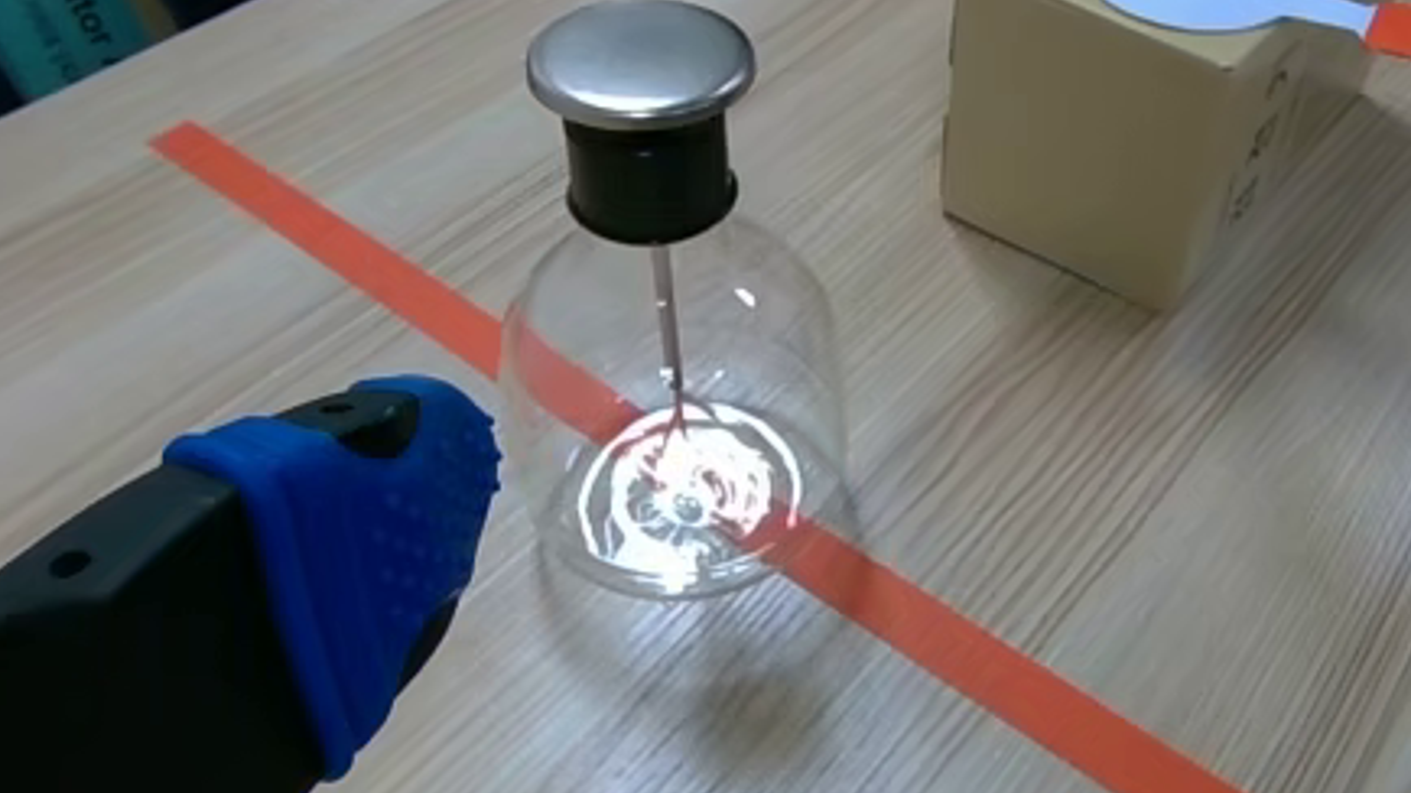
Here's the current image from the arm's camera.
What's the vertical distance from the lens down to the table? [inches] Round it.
12

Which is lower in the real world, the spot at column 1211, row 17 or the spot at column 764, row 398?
spot at column 764, row 398

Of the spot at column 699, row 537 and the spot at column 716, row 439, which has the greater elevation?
spot at column 716, row 439

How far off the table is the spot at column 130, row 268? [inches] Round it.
0

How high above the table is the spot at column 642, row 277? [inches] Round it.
4

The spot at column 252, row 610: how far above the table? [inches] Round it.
9

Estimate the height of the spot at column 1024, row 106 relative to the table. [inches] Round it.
2

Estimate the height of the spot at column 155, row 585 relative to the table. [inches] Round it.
10

